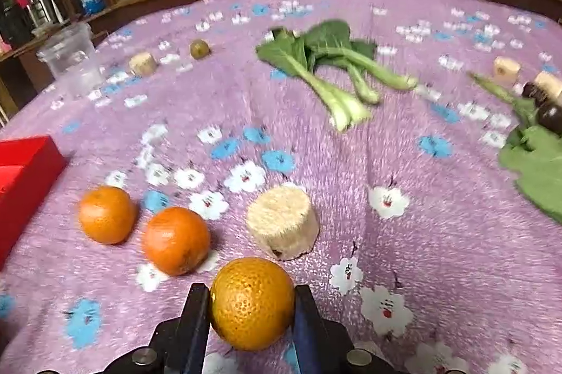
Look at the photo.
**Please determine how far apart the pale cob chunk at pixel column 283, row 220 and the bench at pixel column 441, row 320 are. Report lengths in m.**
0.09 meters.

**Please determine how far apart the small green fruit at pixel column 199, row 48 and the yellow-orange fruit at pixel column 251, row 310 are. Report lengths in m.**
0.34 meters.

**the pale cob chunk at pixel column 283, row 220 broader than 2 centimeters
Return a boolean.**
True

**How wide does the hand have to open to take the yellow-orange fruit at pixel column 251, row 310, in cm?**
3 centimeters.

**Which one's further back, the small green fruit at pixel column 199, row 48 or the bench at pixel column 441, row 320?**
The small green fruit.

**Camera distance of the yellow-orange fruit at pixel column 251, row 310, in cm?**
10 centimeters.

